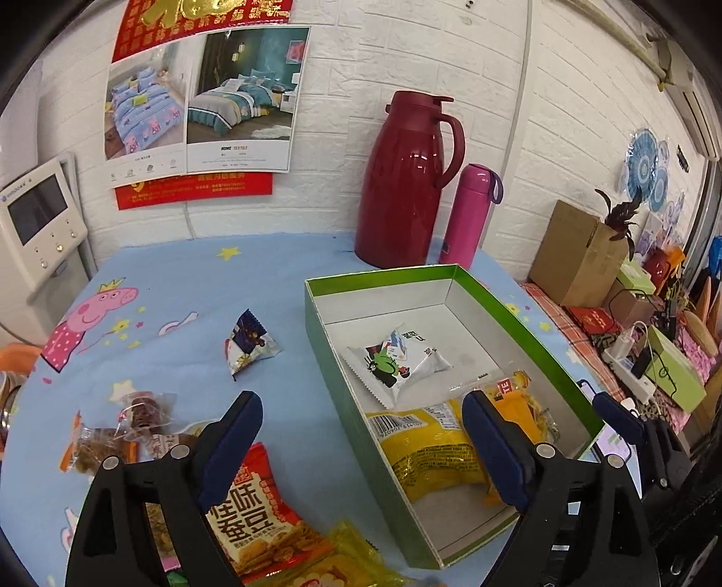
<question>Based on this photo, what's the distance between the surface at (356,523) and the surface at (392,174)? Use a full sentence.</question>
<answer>A straight line from the surface at (356,523) to the surface at (392,174) would be 17.2 inches long.</answer>
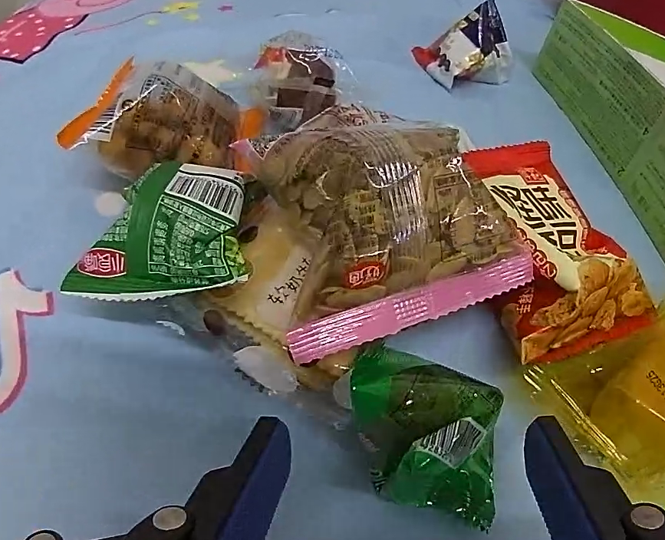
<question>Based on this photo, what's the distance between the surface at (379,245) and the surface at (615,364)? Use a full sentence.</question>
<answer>A straight line from the surface at (379,245) to the surface at (615,364) would be 3.6 inches long.</answer>
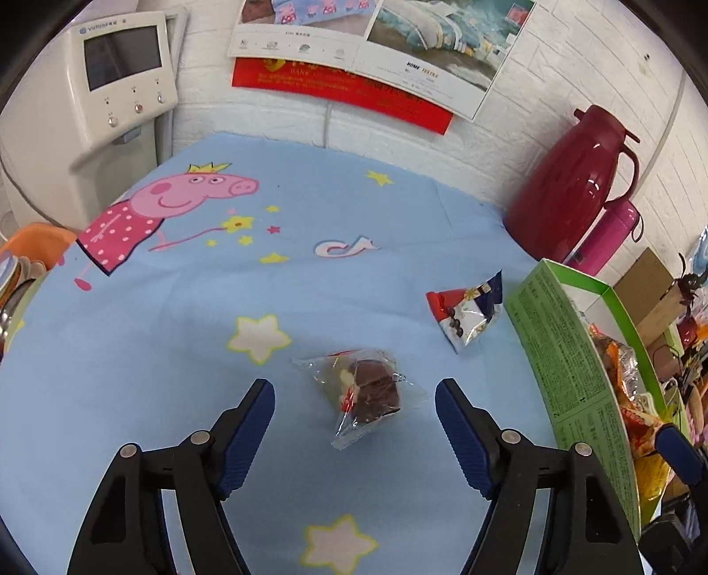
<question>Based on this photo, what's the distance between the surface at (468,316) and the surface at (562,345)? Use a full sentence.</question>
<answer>A straight line from the surface at (468,316) to the surface at (562,345) would be 3.8 inches long.</answer>
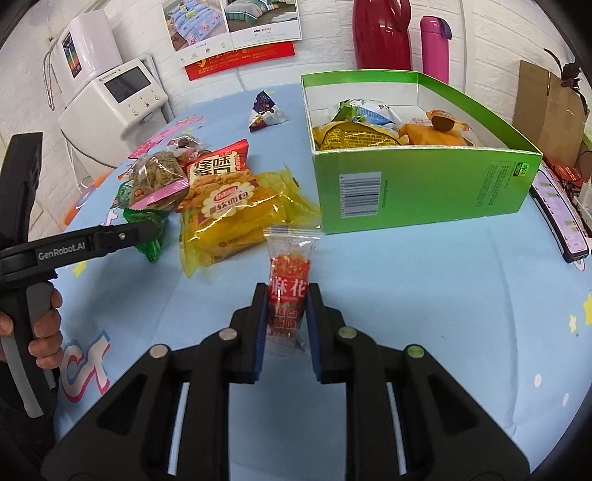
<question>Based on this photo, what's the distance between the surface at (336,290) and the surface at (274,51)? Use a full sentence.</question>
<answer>A straight line from the surface at (336,290) to the surface at (274,51) would be 24.5 inches long.</answer>
